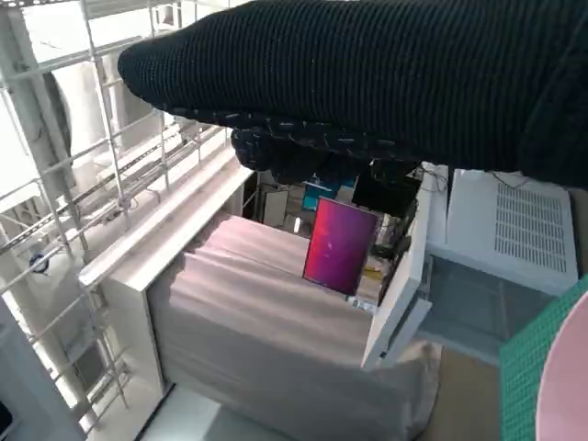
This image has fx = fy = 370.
> How far into the scene is the spot at (367, 83), counting from the camera? Tell me briefly.
Looks like 7.2 cm.
> What is the distance between pixel (446, 106) and pixel (461, 23), measured point to point? Tell me briefly.
approx 1.4 cm
> Tell me the distance between pixel (411, 80) and the spot at (367, 83). Tell me briefly.
Around 0.8 cm, point to point.
> Pixel (238, 38) and pixel (246, 46): distance? Tell me briefly.
~0.3 cm
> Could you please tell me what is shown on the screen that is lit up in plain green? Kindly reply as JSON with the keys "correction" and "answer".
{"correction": "The lit screen is not plain green; it shows pink, red and purple tones.", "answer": "A colourful pink-to-purple image"}
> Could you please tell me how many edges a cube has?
Twelve edges
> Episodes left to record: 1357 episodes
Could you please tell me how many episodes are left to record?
There are 1357 episodes left to record.
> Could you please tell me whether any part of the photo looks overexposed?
Yes, the area at the upper left is very bright and washed out.
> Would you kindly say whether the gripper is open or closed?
I can't tell, because no gripper jaws can be clearly made out in this view.
